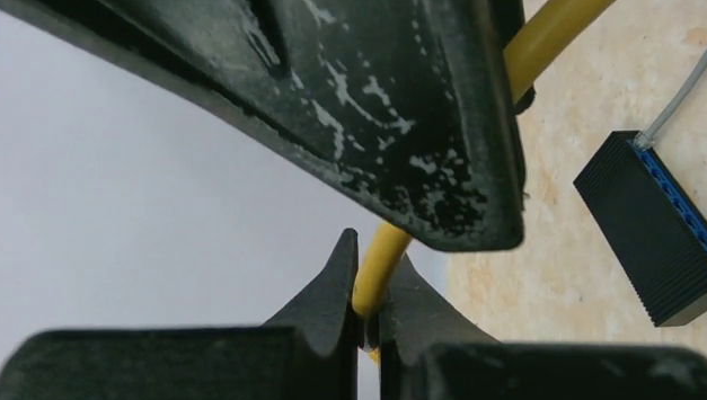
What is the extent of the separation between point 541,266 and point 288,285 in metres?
0.371

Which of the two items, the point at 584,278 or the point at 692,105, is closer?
the point at 692,105

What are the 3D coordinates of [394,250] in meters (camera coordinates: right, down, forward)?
(0.007, 0.009, 0.087)

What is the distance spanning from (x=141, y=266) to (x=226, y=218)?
12.9cm

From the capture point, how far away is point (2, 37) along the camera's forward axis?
0.632 m

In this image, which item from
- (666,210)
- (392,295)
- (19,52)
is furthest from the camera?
(19,52)

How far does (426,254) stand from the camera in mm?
781

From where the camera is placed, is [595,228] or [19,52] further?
[19,52]

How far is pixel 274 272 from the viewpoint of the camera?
0.728 metres

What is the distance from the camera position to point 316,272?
743 mm

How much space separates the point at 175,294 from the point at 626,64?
0.617 m

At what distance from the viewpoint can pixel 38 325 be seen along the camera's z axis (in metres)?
0.652

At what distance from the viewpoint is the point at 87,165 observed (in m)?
0.663

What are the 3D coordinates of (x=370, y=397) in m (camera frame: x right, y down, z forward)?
(0.027, 0.309, 0.775)

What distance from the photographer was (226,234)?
27.92 inches

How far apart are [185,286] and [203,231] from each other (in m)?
0.081

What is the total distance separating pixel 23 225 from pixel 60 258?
0.062m

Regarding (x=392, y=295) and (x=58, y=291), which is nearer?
(x=392, y=295)

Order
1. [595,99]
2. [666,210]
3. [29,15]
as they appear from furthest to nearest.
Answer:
[595,99] > [666,210] > [29,15]

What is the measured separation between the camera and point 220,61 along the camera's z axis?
5.7 cm

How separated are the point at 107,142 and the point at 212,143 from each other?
5.37 inches

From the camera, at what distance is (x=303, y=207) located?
0.735m

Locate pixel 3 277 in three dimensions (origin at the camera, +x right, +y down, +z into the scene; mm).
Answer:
(-448, 99, 641)
